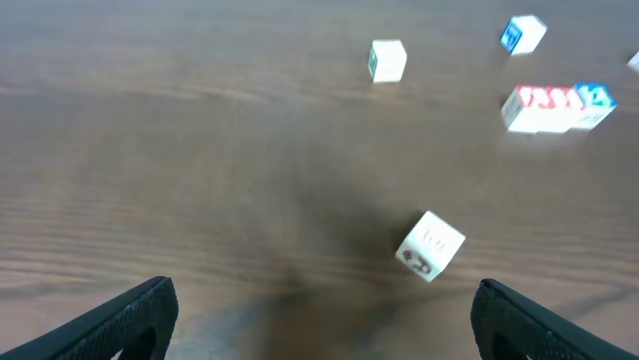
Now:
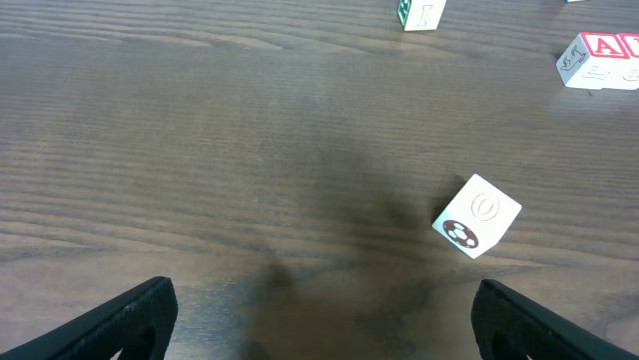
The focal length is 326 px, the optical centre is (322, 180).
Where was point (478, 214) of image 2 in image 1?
[430, 245]
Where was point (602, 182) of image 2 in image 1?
[536, 213]
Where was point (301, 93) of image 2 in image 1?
[284, 140]
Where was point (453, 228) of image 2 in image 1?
[411, 257]
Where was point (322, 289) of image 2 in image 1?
[303, 312]
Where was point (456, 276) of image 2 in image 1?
[415, 297]
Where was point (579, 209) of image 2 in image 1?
[517, 237]
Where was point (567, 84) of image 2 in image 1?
[509, 128]
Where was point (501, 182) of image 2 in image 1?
[453, 215]
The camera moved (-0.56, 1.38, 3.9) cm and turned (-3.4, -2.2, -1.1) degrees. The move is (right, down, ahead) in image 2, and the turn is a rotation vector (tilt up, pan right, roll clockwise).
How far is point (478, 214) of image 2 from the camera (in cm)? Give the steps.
Match in image 1: (430, 245)
Lens distortion: small
Without the rotation = (430, 245) rotated by (3.4, 2.2, 1.1) degrees = (442, 228)
Shift in x = 442 - 478 = -36 px
Pixels from centre = 442 - 322 = 120 px
Depth = (focal length · move right - pixels from centre · move ahead) / shift = (326 · (-0.56) - 120 · 3.9) / (-36) = (-182.56 - 468) / (-36) = -650.56 / (-36) = 18.1 cm
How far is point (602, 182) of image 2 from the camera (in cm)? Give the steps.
Match in image 1: (536, 213)
Lens distortion: small
Without the rotation = (536, 213) rotated by (3.4, 2.2, 1.1) degrees = (553, 198)
Shift in x = 553 - 602 = -49 px
Pixels from centre = 553 - 322 = 231 px
Depth = (focal length · move right - pixels from centre · move ahead) / shift = (326 · (-0.56) - 231 · 3.9) / (-49) = (-182.56 - 900.9) / (-49) = -1083.46 / (-49) = 22.1 cm
